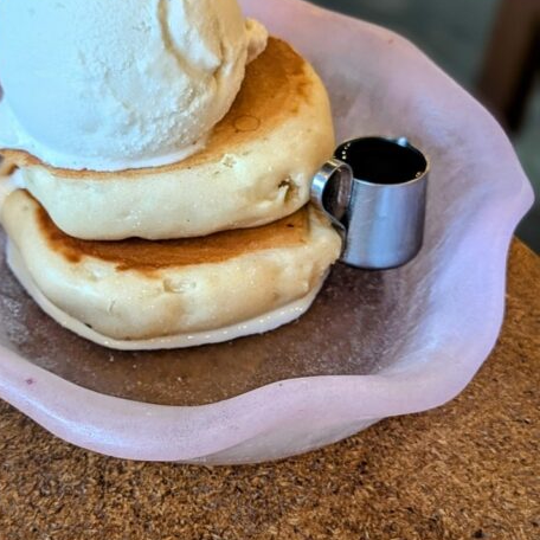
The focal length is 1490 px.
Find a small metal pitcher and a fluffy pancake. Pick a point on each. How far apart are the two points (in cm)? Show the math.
Small metal pitcher: at (375, 199), depth ≈ 42.5 cm
Fluffy pancake: at (164, 276), depth ≈ 41.9 cm
Difference across the image ≈ 6.4 cm
Depth difference = 42.5 − 41.9 = 0.6 cm
Distance = √(difference across the image² + depth difference²) = √(6.4² + 0.6²) = 6.4 cm
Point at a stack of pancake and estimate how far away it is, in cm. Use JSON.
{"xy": [184, 225], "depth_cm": 42.7}
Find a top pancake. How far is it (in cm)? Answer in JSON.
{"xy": [206, 179], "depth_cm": 42.2}
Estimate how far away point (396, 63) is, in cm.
47.3
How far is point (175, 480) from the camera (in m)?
0.402
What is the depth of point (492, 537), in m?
0.387
